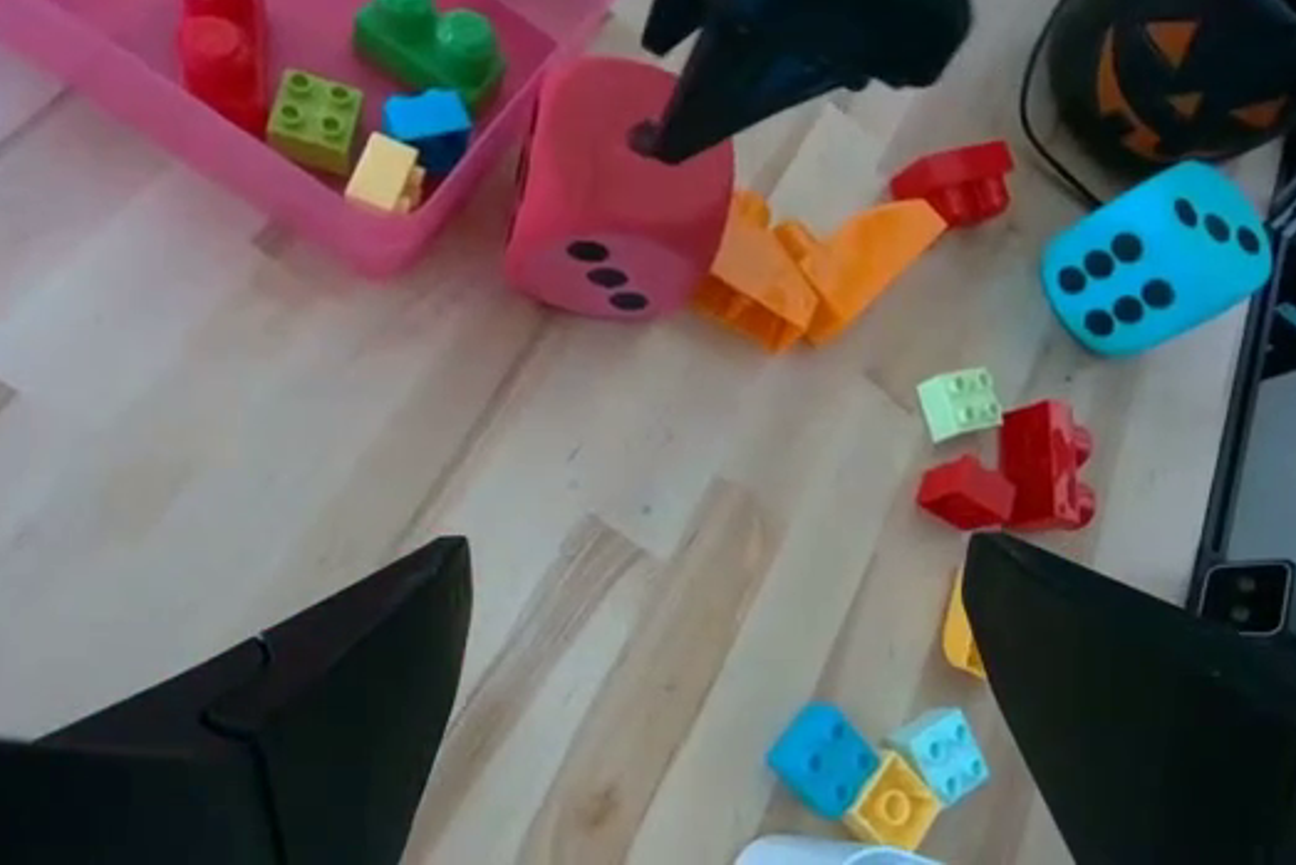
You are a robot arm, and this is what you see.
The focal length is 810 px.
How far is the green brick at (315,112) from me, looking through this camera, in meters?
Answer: 0.331m
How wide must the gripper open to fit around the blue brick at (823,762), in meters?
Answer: 0.037m
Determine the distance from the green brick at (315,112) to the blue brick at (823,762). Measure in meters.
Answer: 0.340m
